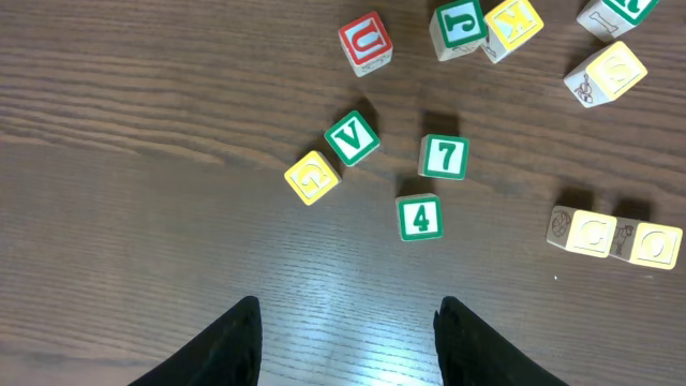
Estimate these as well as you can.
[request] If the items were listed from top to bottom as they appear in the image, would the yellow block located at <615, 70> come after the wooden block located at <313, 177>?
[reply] No
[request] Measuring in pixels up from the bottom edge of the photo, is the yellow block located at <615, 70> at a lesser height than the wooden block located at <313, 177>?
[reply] No
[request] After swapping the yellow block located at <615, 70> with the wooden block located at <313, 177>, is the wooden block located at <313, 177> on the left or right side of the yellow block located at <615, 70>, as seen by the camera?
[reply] Right
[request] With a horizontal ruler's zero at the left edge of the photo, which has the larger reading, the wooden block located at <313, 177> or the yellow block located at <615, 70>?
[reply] The yellow block
